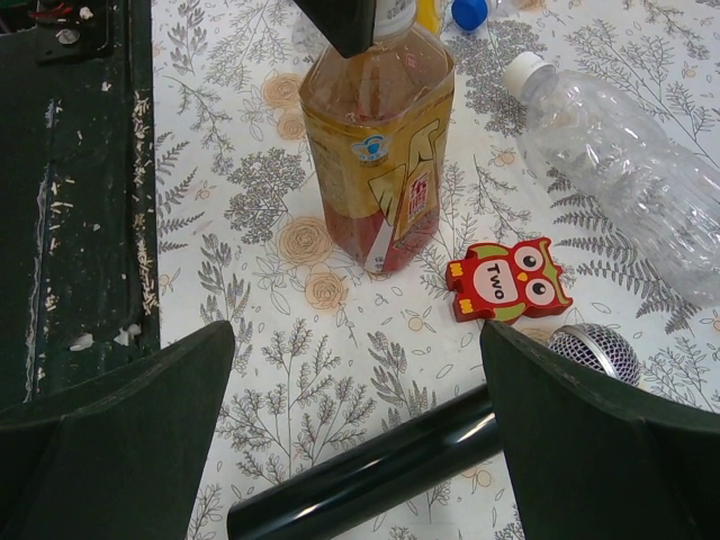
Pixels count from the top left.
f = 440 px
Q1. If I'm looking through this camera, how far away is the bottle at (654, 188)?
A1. 264 mm.

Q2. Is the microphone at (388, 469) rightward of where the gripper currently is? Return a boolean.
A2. True

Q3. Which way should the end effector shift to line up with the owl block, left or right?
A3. Right.

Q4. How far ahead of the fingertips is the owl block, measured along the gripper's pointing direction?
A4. 91 mm.

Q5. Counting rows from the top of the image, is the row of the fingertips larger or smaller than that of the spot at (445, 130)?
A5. Larger.

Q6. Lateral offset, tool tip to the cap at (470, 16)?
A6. Right: 93 mm.

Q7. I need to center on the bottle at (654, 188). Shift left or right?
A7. Right.

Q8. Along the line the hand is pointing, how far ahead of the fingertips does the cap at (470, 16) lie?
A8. 325 mm.

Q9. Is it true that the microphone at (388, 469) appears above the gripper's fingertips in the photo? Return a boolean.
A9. False.

